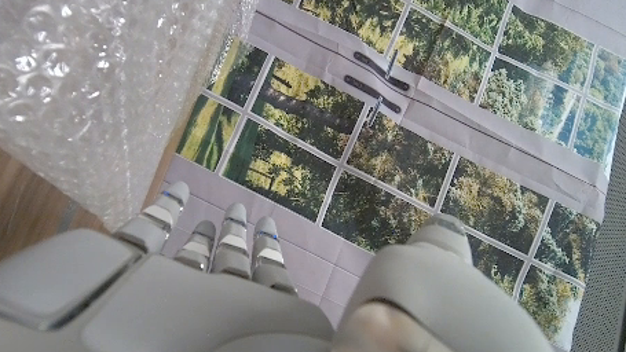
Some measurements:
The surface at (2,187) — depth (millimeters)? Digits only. 153
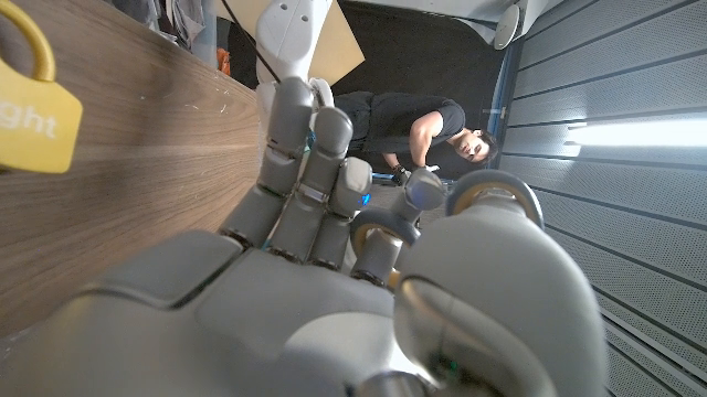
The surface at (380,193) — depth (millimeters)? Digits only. 2061
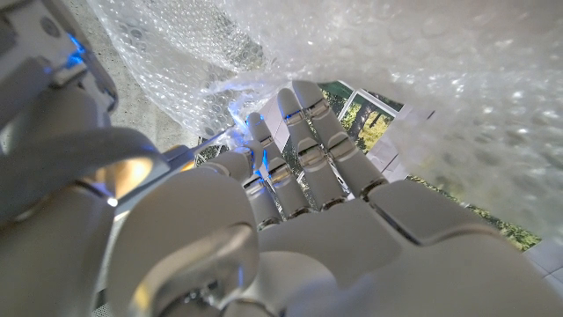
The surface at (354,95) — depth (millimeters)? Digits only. 525
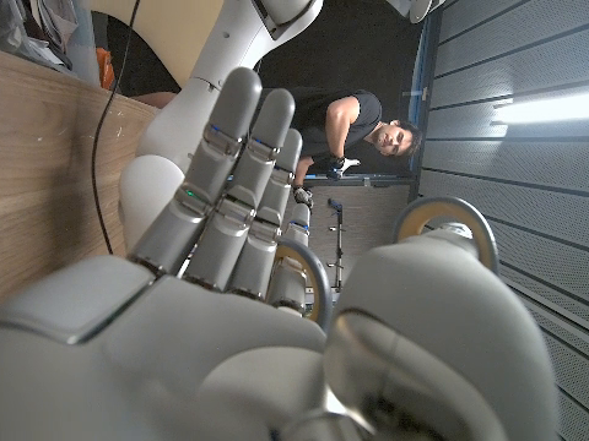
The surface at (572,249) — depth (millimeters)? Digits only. 1200
